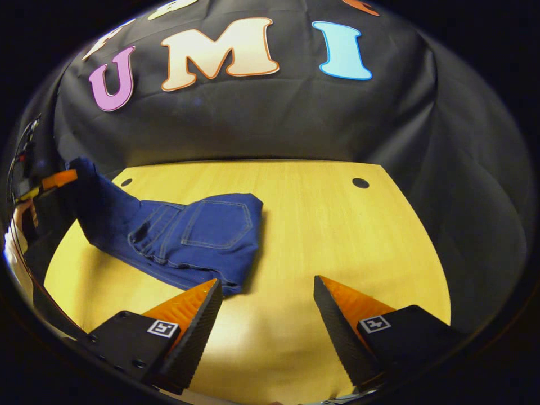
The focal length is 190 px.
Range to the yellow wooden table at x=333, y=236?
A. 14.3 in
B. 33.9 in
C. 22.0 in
A

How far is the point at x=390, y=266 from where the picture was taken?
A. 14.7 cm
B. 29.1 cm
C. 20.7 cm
B

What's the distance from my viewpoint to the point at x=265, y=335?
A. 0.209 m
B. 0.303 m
A

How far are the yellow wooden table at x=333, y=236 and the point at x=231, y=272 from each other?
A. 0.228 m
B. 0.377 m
A

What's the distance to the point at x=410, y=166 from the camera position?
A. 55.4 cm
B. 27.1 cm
A

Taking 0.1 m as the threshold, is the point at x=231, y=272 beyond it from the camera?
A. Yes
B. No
A

